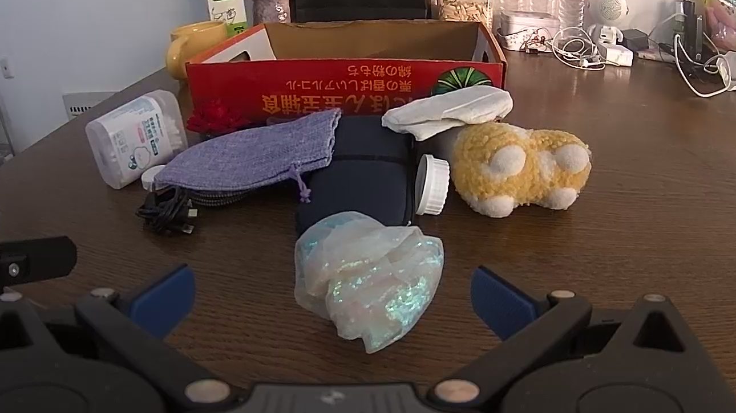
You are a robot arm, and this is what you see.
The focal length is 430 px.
Measured across, the iridescent plastic wrap at pixel column 369, row 277 comes to 66 millimetres.
